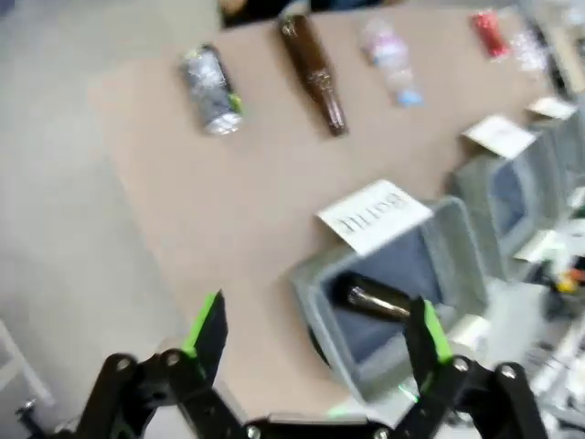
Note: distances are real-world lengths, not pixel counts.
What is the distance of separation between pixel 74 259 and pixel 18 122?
658mm

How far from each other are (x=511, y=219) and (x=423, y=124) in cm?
31.3

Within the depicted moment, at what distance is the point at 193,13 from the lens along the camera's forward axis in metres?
1.274

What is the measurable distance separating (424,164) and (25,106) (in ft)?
4.978

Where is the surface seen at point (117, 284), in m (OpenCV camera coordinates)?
(-0.701, 0.242, 1.189)

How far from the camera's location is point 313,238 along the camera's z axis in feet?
1.559

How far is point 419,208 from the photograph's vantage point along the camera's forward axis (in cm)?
44.6

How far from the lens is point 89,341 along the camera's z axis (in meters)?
1.141

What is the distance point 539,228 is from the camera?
62.0cm

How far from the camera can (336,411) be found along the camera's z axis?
491 mm

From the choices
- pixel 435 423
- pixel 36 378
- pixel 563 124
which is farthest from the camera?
pixel 36 378

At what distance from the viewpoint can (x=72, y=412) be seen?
109.1 centimetres

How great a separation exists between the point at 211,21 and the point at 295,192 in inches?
50.44

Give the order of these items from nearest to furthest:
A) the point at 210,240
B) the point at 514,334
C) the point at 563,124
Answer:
the point at 210,240 → the point at 563,124 → the point at 514,334

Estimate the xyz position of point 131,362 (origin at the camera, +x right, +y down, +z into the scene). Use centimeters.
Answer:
(-5.2, 4.4, 9.2)

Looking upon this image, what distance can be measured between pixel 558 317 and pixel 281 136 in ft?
4.068

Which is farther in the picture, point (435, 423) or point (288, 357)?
point (288, 357)

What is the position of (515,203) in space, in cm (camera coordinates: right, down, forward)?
(50.8, -4.8, 63.8)

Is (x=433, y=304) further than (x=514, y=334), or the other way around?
(x=514, y=334)

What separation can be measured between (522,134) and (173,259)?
665mm

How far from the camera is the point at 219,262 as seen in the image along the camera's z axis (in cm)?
43.1

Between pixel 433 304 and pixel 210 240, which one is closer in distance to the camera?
pixel 210 240

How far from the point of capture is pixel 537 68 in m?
0.750
